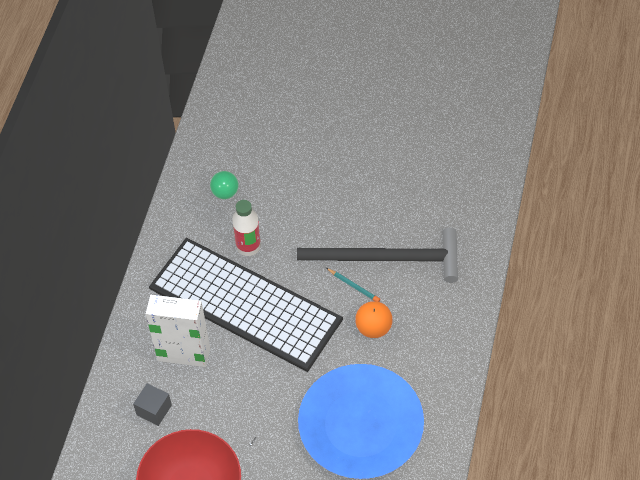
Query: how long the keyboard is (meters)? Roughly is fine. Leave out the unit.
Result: 0.4
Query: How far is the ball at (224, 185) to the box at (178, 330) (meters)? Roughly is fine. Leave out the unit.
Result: 0.4
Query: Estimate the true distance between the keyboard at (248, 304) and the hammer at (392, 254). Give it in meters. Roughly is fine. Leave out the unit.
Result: 0.3
